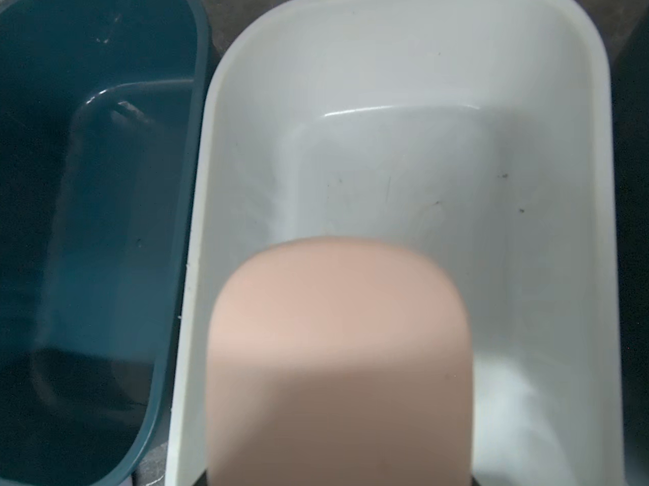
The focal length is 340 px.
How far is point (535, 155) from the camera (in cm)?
16.9
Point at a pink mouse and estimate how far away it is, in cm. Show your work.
Position in the image: (342, 387)
Opposite edges: (206, 410), (472, 410)
Apparent span = 472 - 206 = 266 px
True span: about 5.3 cm
Distance = focal length * true span / apparent span = 340 * 5.3 / 266 = 6.8 cm
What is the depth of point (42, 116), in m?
0.22
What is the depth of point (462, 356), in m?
0.07
